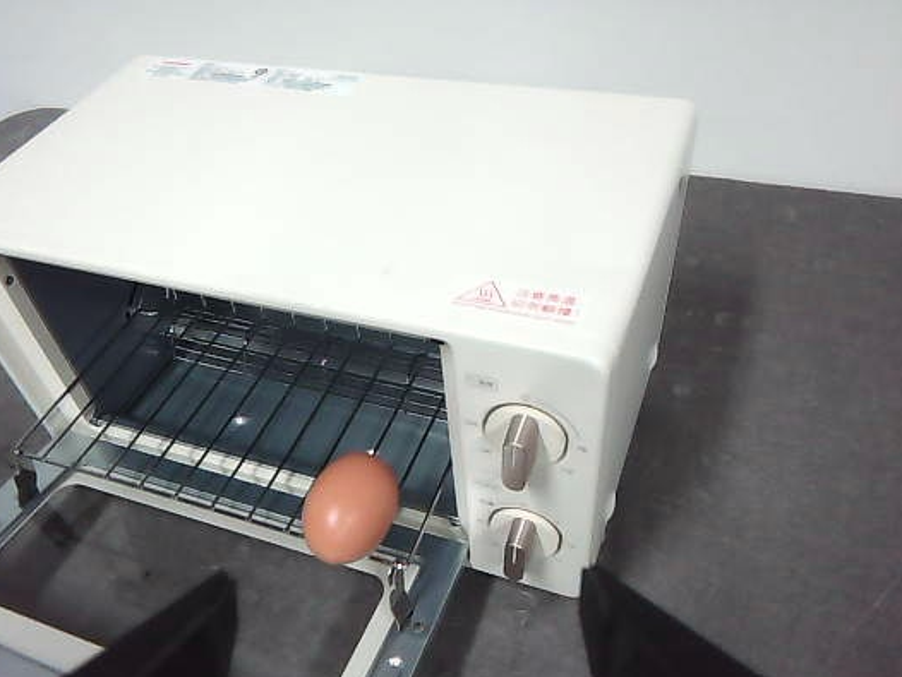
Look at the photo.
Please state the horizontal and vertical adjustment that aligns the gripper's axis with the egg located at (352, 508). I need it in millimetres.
Move 26 millimetres left and 102 millimetres down.
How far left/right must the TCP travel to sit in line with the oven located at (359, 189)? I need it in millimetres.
Estimate: 23 millimetres left.
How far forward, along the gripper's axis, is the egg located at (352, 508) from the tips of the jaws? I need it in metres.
Around 0.216 metres to go.
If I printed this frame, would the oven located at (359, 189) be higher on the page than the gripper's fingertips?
Yes.
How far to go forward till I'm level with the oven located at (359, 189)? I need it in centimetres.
28.2 centimetres ahead.
